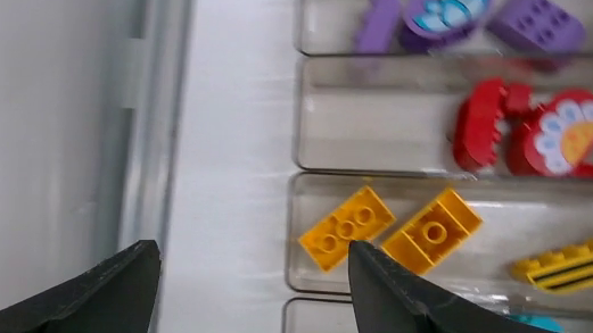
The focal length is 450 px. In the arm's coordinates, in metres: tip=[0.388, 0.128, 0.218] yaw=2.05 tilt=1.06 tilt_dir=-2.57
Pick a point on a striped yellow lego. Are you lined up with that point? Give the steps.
Striped yellow lego: pixel (571, 268)
Going straight down, the gripper lands at: (302, 262)
Gap right in the picture ≈ 0.176 m
Gap up in the picture ≈ -0.007 m
Picture right, in the arm's axes = (cos(yaw), sin(yaw)) = (cos(2.05), sin(2.05)) = (-0.461, 0.887)
Picture up, in the arm's axes = (-sin(yaw), cos(yaw)) = (-0.887, -0.461)
Move = gap right * picture right + gap up * picture up = 0.176 * (-0.461, 0.887) + (-0.007) * (-0.887, -0.461) = (-0.075, 0.159) m
New position = tip + move = (0.388, 0.128) + (-0.075, 0.159) = (0.313, 0.287) m
Distance to move = sqrt((-0.075)^2 + 0.159^2) = 0.176 m
Lined up (within 0.02 m)? 0.176 >= 0.02, so no
